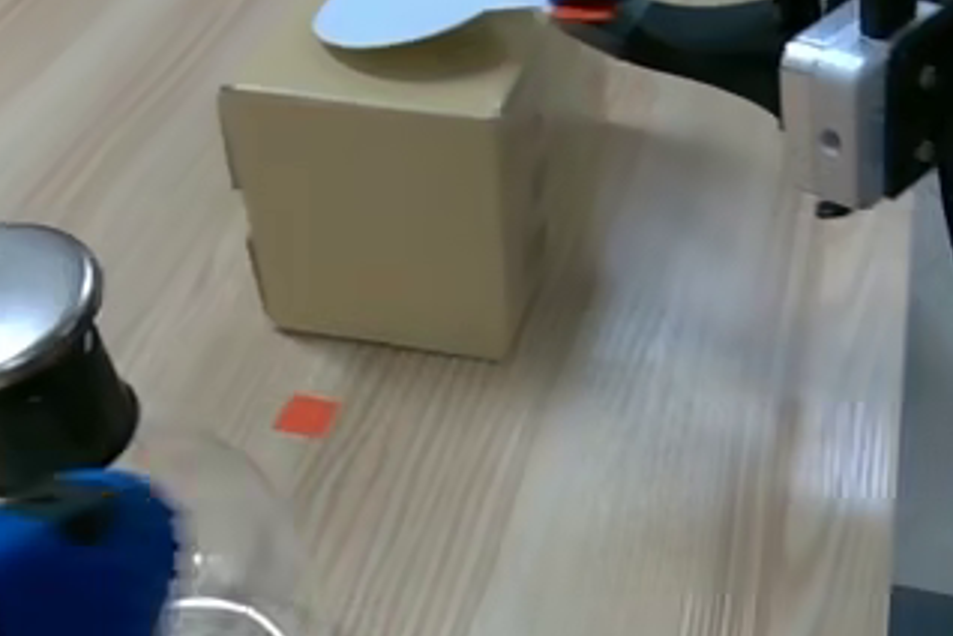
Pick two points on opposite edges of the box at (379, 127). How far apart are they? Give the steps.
Actual span ≈ 13.1 cm
Opposite edges: (270, 35), (545, 267)
Span in pixels = √((545 - 270)² + (267 - 35)²) = 360 px
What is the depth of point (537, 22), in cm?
40.1
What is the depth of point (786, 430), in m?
0.411
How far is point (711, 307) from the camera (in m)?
0.458
